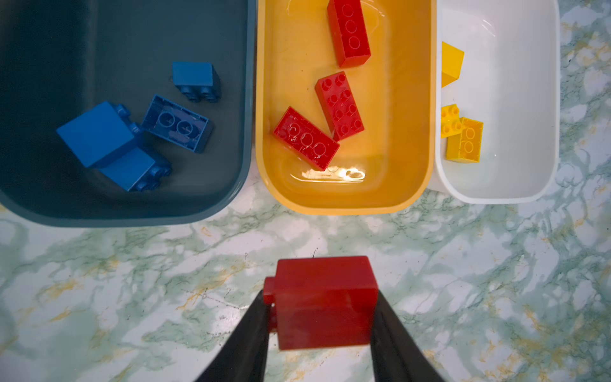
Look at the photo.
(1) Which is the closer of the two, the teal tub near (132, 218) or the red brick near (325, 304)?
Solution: Going with the red brick.
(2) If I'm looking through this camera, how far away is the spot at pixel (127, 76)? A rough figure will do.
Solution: The spot at pixel (127, 76) sits about 20 cm away.
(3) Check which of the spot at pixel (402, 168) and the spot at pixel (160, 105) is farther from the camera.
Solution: I'd go with the spot at pixel (402, 168).
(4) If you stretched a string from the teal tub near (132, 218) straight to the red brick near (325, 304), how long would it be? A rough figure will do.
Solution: About 15 cm, straight-line.
